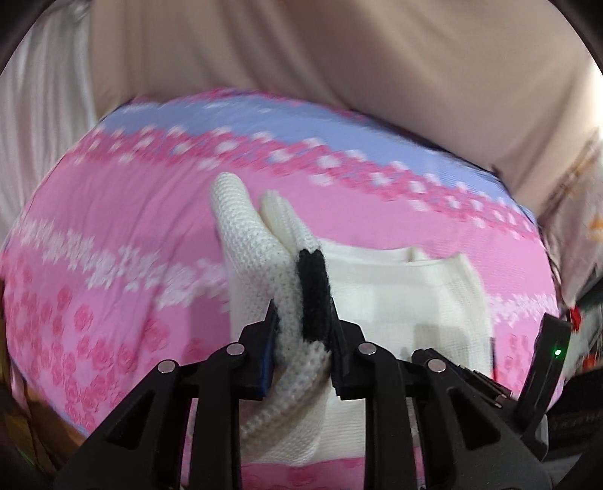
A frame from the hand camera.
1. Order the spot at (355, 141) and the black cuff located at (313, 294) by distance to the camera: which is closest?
The black cuff located at (313, 294)
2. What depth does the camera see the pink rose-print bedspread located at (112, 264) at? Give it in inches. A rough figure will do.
Approx. 10in
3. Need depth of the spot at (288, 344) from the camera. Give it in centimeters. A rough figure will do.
Approx. 10cm
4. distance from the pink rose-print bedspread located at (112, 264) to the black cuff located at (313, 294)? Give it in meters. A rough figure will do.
Approx. 0.30m
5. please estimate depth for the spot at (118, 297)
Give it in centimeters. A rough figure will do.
Approx. 22cm
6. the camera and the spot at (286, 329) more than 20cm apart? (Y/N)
N
